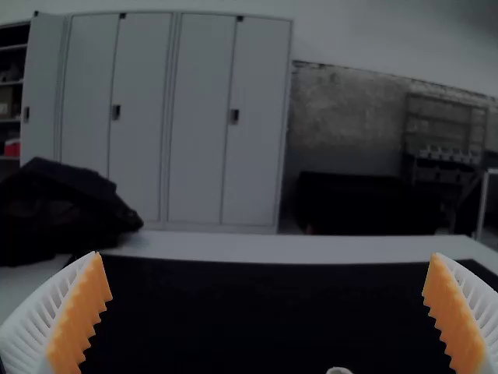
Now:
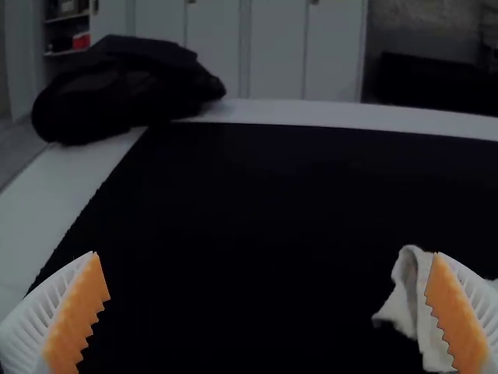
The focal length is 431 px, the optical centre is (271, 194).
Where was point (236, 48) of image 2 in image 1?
[156, 170]
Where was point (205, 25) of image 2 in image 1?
[127, 144]
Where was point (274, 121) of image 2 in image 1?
[188, 257]
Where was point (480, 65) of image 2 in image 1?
[402, 175]
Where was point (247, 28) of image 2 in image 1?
[168, 149]
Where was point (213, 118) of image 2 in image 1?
[132, 251]
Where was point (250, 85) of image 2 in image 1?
[169, 208]
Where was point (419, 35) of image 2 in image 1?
[339, 151]
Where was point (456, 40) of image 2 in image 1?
[377, 152]
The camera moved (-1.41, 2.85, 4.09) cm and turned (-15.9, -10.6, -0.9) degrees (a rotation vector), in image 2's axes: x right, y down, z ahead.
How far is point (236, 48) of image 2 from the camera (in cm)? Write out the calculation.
In image 1: (156, 170)
Lens distortion: too large to triangulate
Estimated depth ≈ 336.7 cm
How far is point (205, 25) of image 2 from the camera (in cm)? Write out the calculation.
In image 1: (127, 144)
Lens distortion: too large to triangulate
Estimated depth ≈ 326.8 cm
